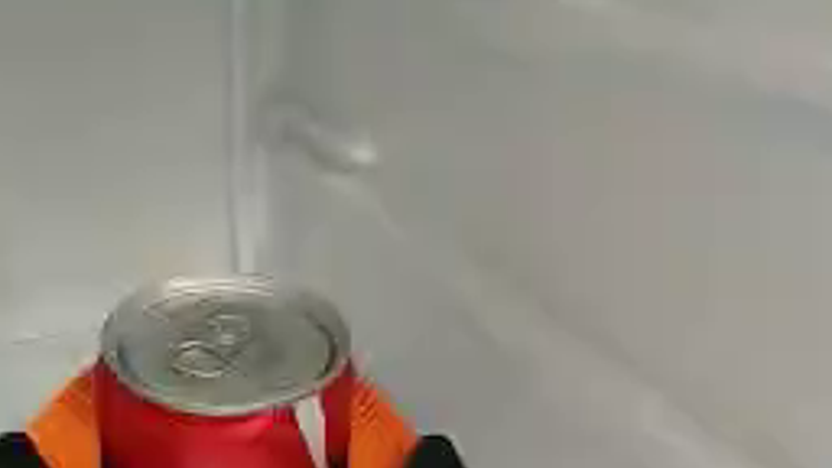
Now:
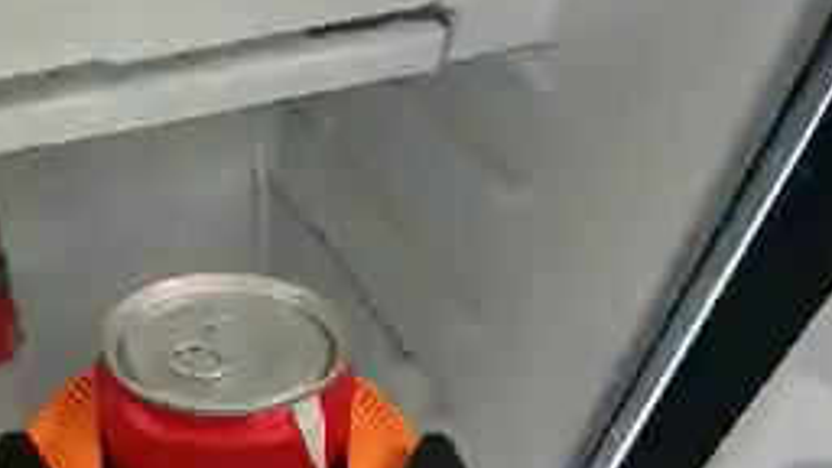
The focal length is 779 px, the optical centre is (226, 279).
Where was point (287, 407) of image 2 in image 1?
moved
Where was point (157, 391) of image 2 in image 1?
moved
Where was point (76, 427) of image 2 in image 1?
moved
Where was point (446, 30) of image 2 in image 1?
out of view
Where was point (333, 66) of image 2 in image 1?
out of view
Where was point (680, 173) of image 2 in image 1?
out of view
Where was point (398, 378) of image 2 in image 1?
out of view
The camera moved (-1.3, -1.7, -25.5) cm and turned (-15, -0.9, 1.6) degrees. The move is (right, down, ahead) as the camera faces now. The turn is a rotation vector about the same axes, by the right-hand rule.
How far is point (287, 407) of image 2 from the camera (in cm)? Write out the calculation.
In image 1: it moved, so can't triangulate
Depth ≈ 15.6 cm
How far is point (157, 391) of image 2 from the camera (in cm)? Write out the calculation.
In image 1: it moved, so can't triangulate
Depth ≈ 15.7 cm
